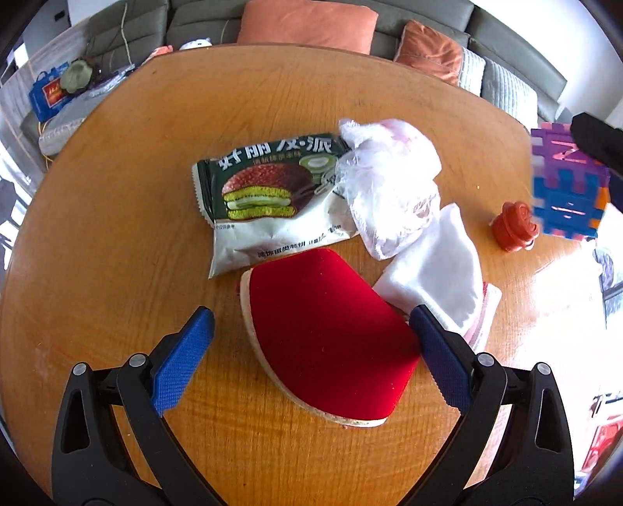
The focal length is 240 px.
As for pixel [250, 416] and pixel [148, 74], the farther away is pixel [148, 74].
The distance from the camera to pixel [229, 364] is 0.107 meters.
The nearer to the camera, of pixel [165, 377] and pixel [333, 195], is pixel [165, 377].
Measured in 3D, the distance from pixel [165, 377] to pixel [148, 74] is 0.406 meters.
